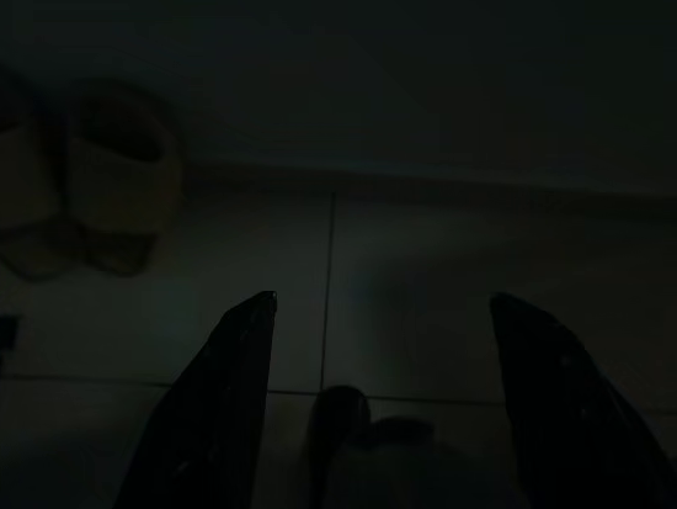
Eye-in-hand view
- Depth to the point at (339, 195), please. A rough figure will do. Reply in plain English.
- Along the camera's viewing axis, the point at (339, 195) is 25 inches out.
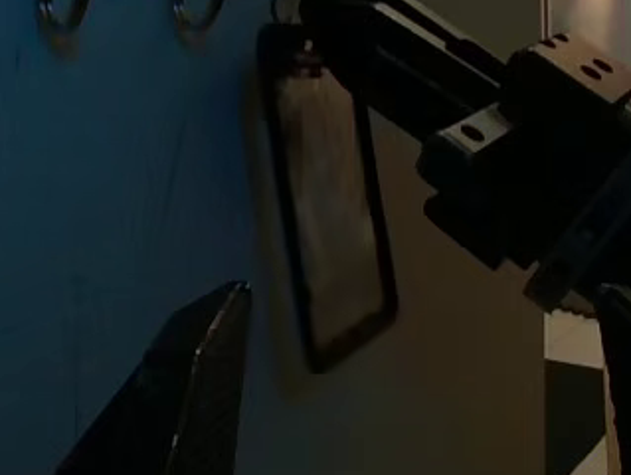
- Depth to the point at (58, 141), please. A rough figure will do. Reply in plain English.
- Along the camera's viewing axis, the point at (58, 141) is 8 inches out.
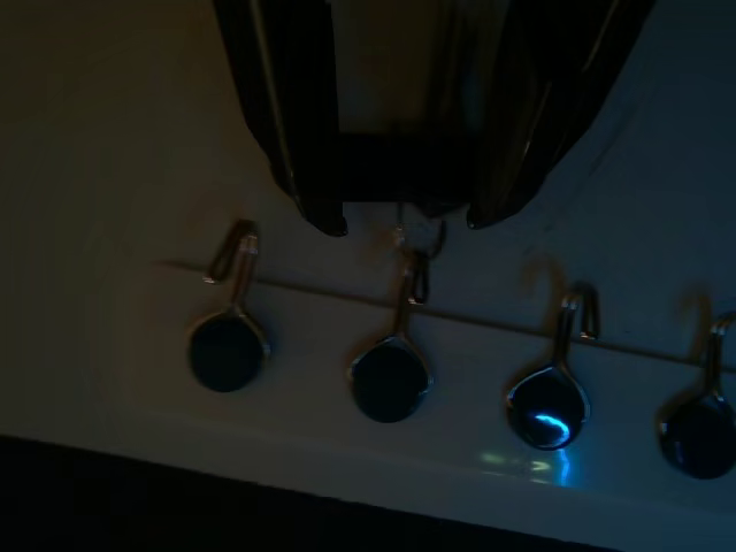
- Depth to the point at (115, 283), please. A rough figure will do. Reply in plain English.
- Along the camera's viewing axis, the point at (115, 283) is 5 inches out.
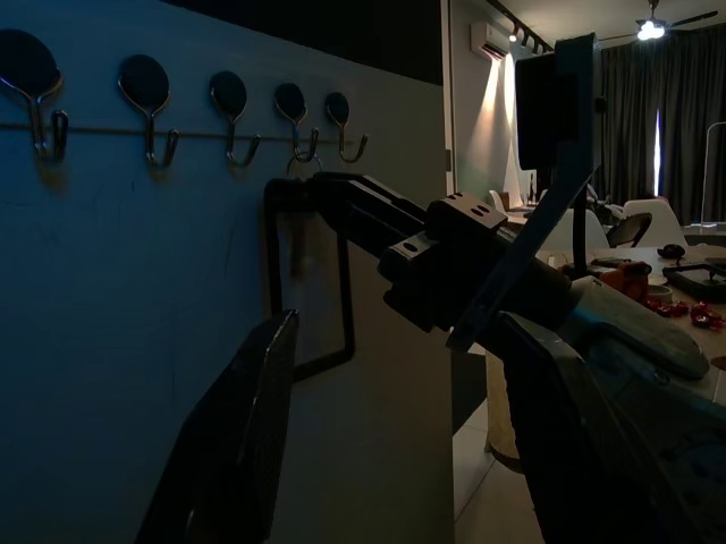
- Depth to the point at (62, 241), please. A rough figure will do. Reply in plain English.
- Along the camera's viewing axis, the point at (62, 241) is 6 inches out.
